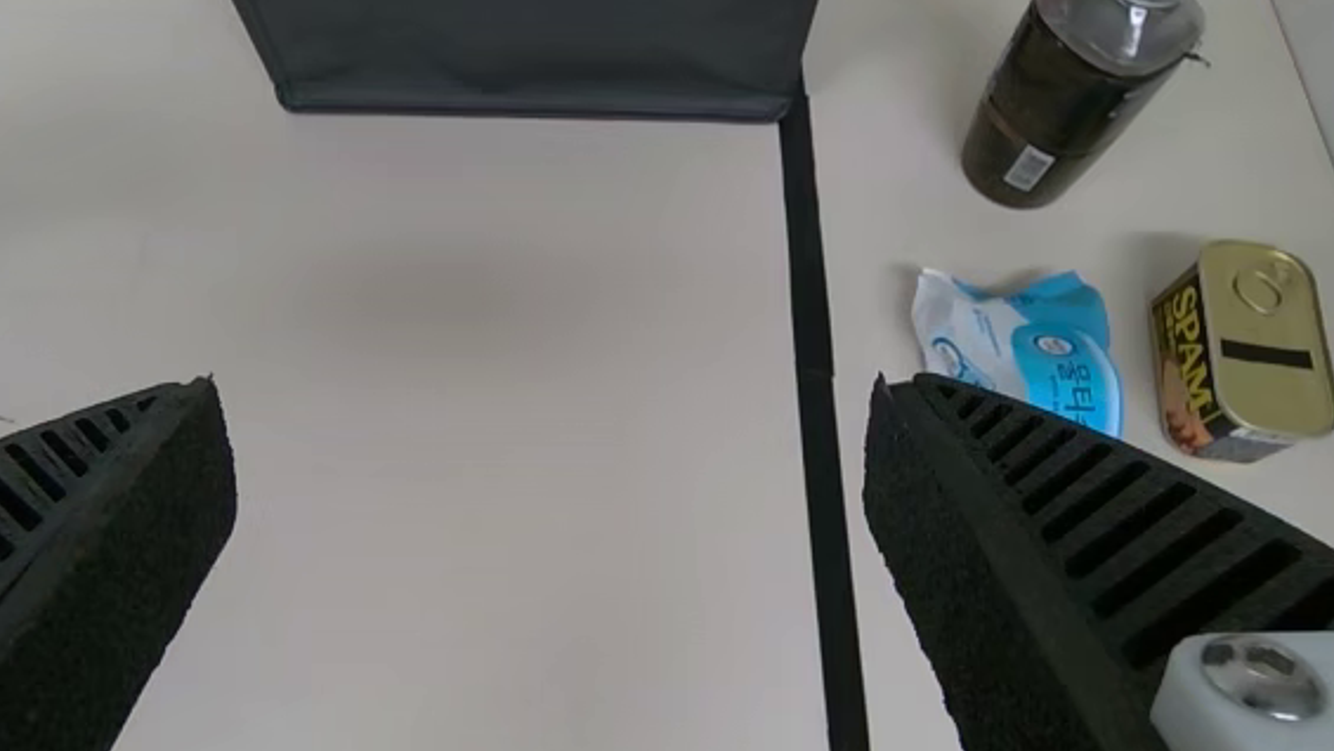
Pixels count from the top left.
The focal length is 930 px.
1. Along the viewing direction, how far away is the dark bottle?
About 40.0 centimeters.
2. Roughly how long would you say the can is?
Probably 10.7 centimeters.
